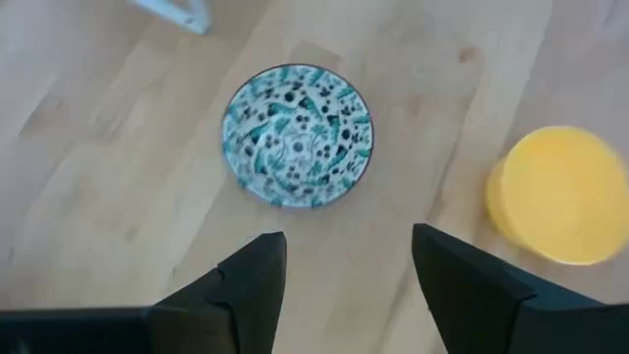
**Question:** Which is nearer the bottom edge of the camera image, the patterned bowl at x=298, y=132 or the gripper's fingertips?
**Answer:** The gripper's fingertips are nearer the bottom of the camera image than the patterned bowl at x=298, y=132.

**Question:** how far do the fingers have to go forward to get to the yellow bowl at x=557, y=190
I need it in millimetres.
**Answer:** Estimated 193 mm.

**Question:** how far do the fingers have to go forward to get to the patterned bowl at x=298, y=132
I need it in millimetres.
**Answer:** Estimated 197 mm.

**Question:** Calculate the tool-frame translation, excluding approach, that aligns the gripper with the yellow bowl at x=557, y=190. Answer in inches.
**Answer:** You'd move 8.9 in to the right and 2.4 in down.

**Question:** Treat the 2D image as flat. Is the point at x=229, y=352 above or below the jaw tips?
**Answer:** The point at x=229, y=352 appears below the jaw tips in the 2D image.

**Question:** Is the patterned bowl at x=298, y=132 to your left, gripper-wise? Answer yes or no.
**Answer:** yes

